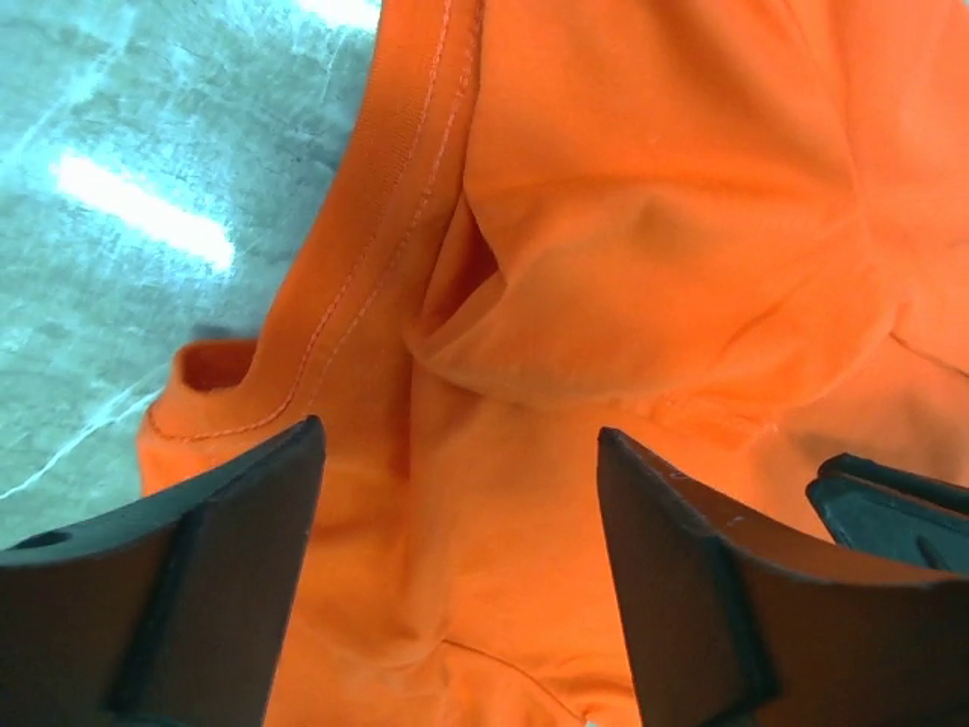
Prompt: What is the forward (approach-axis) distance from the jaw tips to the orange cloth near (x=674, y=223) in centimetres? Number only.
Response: 6.8

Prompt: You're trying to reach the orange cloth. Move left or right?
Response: right

